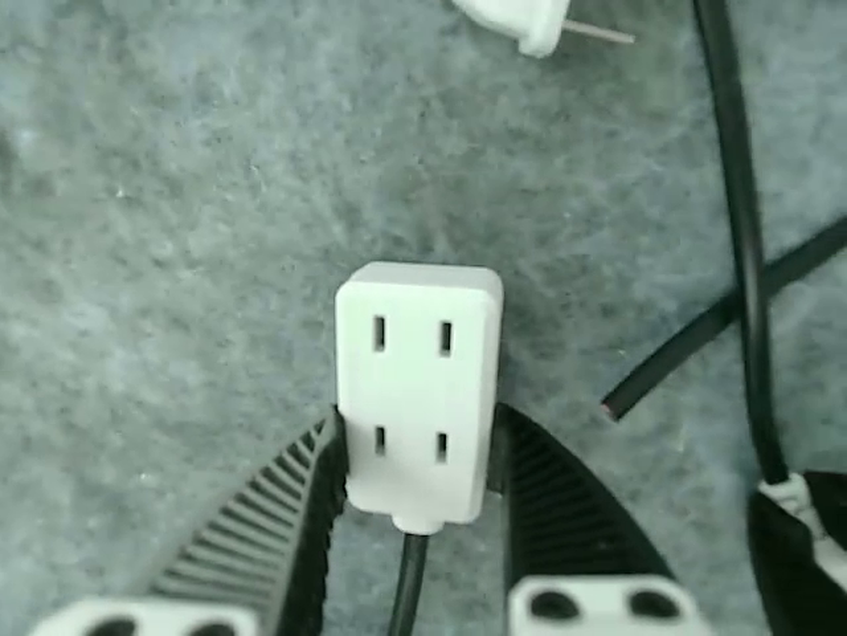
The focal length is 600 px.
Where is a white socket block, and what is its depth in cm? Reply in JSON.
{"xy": [420, 384], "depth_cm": 10.9}
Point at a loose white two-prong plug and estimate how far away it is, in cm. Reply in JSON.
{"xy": [519, 20], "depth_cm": 10.3}
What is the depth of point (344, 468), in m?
0.113
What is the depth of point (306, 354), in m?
0.127
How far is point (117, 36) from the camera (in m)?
0.108
